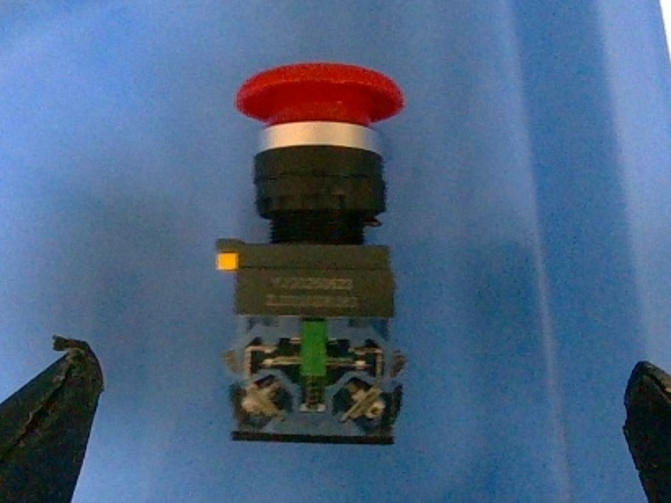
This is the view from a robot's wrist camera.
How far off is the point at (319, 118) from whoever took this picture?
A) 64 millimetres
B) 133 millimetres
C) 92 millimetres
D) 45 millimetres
B)
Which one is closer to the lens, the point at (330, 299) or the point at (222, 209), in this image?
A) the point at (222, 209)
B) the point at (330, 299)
B)
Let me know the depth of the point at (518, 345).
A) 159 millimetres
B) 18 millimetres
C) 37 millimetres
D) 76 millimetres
A)
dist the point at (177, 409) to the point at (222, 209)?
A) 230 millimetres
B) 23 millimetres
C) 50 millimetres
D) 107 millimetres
C)
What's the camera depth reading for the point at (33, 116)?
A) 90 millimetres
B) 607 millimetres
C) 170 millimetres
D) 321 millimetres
C)
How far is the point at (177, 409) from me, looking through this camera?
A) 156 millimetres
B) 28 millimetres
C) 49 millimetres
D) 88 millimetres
A)
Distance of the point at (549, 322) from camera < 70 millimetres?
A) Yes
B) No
B)
